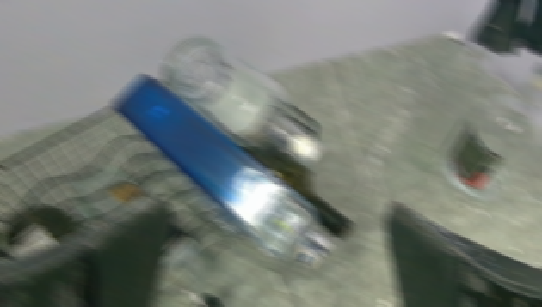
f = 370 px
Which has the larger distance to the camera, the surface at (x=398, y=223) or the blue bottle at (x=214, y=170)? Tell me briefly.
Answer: That's the blue bottle at (x=214, y=170).
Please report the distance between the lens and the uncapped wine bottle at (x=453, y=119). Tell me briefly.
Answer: 499 mm, roughly.
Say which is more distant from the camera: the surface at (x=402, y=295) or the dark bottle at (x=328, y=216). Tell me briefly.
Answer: the dark bottle at (x=328, y=216)
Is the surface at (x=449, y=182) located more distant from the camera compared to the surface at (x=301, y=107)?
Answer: no
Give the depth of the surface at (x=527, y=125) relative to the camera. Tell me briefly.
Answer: The surface at (x=527, y=125) sits about 461 mm away.
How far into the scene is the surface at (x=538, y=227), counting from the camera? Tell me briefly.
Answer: Looks like 537 mm.
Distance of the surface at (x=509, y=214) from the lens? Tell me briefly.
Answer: I'd estimate 551 mm.
